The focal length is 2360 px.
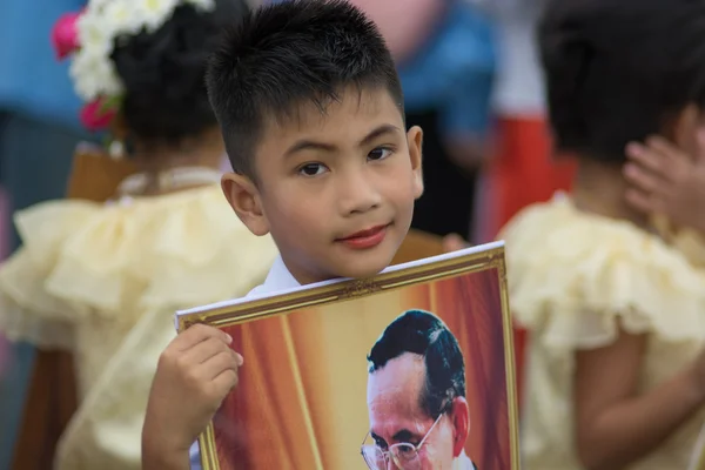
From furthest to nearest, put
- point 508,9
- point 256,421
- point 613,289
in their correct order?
point 508,9 > point 613,289 > point 256,421

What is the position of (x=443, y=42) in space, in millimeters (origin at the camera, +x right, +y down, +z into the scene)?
(287, -606, 7461)

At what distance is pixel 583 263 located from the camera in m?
4.73

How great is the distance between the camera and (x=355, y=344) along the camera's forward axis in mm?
2937

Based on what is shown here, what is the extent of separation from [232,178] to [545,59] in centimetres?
211

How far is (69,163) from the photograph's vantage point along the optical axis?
23.9 ft

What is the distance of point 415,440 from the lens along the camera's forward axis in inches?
116

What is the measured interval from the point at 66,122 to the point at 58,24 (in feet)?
5.21

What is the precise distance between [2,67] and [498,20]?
1594 millimetres

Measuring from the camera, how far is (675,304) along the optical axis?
15.2ft

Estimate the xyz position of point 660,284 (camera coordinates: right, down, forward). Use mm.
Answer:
(609, 99, 4668)

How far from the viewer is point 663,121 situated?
489 cm

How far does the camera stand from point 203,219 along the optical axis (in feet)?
16.1

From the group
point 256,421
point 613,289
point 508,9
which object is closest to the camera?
point 256,421

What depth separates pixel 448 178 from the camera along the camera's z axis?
7961 millimetres

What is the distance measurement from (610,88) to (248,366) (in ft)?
7.24

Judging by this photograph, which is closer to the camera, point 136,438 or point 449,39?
point 136,438

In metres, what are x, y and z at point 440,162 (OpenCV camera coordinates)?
(0.29, -0.24, 7.95)

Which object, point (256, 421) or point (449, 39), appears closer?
point (256, 421)

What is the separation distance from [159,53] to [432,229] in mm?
2945

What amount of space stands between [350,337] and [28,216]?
2.40 m

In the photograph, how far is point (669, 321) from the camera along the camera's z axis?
4.59m
